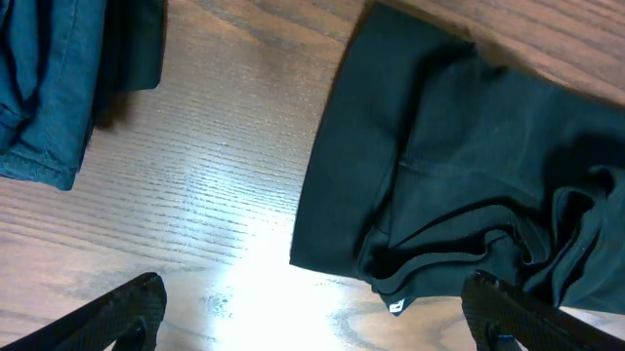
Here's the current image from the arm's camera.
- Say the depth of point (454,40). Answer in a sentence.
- The camera is 23.0 centimeters from point (454,40).
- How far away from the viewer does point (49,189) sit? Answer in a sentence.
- I'd say 23.3 centimeters.
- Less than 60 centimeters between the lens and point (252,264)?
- Yes
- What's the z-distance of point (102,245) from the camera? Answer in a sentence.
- The depth is 24.9 centimeters.
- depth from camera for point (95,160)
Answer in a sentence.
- It's 23.0 centimeters away.
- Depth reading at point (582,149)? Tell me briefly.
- Somewhere near 26.6 centimeters.
